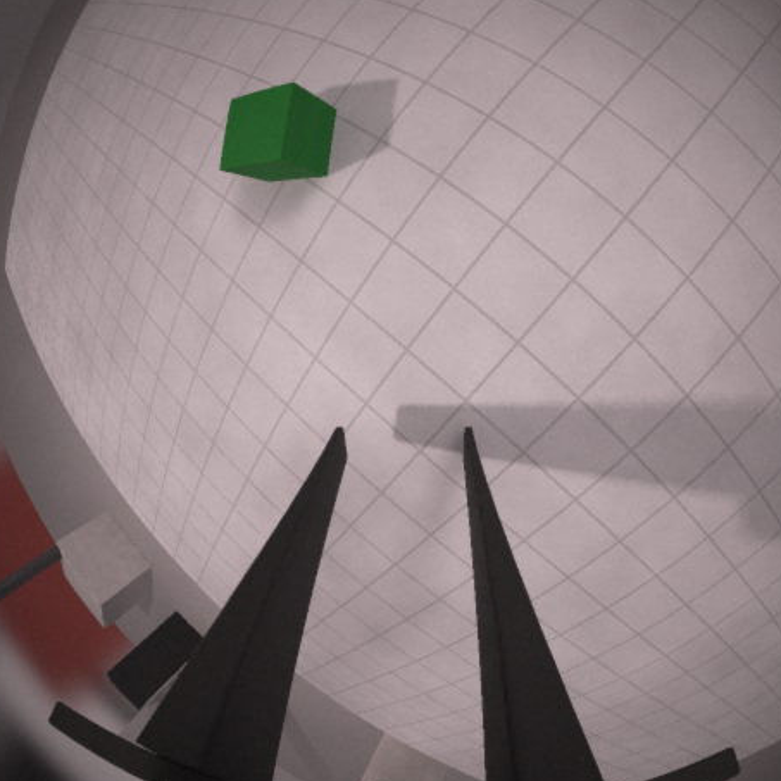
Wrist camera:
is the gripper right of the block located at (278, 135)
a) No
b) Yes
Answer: b
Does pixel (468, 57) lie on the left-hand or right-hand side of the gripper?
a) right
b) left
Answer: a
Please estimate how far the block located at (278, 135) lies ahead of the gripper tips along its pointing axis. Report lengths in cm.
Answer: 0.8 centimeters
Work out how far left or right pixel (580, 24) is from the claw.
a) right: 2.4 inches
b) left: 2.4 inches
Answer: a
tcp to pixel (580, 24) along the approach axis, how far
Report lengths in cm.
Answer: 1.6 centimeters
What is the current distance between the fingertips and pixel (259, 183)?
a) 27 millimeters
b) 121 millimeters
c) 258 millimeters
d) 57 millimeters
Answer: b
